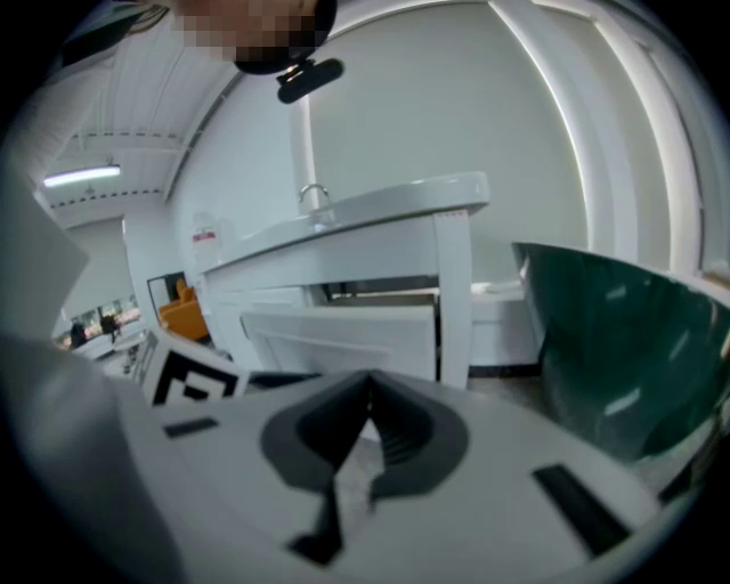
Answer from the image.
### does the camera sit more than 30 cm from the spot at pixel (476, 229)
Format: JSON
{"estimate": true}

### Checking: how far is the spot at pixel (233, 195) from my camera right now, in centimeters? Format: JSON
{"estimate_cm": 110.1}

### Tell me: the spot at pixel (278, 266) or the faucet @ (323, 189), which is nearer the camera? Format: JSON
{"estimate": "spot at pixel (278, 266)"}

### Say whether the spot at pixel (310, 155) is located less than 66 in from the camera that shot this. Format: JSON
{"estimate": true}

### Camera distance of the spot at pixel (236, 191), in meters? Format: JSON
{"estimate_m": 1.070}

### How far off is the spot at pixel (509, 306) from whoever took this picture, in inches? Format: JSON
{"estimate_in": 23.1}

